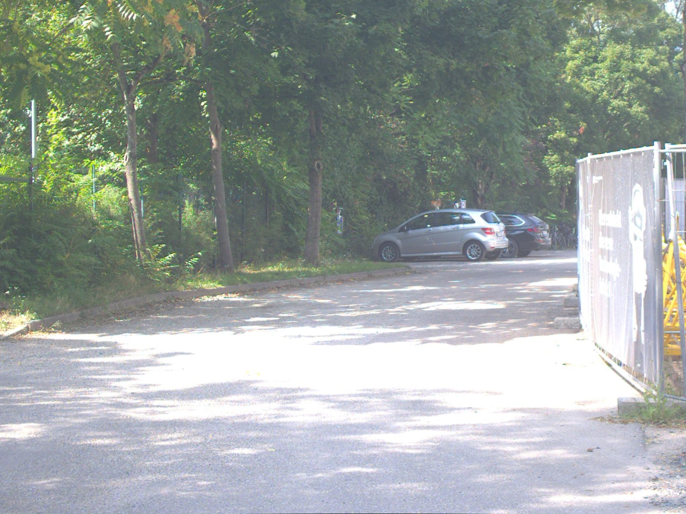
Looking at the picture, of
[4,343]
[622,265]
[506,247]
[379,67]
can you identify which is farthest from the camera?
[506,247]

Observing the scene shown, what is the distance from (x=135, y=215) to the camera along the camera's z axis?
2552 cm

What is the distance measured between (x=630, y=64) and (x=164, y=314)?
49141 millimetres

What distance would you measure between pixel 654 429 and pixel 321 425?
7.71ft

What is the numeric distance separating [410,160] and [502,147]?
9.10 meters

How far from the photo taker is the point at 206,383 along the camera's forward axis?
1319 centimetres

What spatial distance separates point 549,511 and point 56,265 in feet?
46.4

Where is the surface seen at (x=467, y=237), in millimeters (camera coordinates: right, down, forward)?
(3755, -569, 44219)

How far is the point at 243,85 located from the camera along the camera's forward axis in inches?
1072

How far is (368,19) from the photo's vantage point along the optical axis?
28533 millimetres

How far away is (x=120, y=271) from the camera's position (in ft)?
74.9

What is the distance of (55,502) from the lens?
25.9ft

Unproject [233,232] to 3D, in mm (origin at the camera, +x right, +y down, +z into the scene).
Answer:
(-2104, -472, 28201)

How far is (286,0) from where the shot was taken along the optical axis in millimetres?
22491

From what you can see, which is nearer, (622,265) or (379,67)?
(622,265)

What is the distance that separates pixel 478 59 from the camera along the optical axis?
33.7 meters

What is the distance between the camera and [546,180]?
206 ft

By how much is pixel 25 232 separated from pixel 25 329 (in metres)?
3.17

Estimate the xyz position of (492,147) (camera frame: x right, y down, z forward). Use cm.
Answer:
(561, -406, 5499)

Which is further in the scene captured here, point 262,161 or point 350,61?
point 262,161

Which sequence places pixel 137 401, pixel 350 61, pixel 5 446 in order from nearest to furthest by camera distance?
1. pixel 5 446
2. pixel 137 401
3. pixel 350 61

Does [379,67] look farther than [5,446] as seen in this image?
Yes

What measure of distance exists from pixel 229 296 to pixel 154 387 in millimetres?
11509
